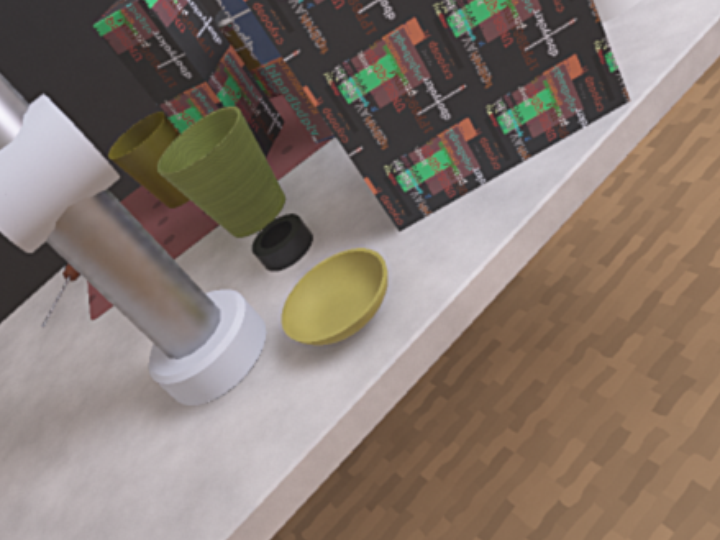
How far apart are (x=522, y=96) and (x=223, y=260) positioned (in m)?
0.307

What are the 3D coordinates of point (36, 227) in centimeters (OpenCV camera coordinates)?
(-19.3, -2.5, 42.6)

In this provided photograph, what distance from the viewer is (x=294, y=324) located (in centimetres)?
50.9

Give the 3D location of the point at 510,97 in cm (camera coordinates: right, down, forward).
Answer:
(10.3, -11.8, 49.6)

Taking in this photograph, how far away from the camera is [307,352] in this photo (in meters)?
0.503

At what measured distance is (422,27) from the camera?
1.505 ft

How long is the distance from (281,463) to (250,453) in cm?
3.0

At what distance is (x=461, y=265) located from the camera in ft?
1.585

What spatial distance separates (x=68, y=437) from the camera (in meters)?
0.587

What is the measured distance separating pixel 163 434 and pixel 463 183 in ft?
0.932

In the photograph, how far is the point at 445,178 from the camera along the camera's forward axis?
0.524 meters

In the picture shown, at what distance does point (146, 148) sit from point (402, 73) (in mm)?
368

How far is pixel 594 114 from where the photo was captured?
20.18 inches

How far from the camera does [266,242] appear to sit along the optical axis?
0.615m

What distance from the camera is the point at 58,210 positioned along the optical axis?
430 millimetres

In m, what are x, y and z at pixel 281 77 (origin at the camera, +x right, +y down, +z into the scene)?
(-0.074, -0.181, 0.680)

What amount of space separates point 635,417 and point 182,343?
0.933 m

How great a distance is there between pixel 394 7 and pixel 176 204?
425 millimetres
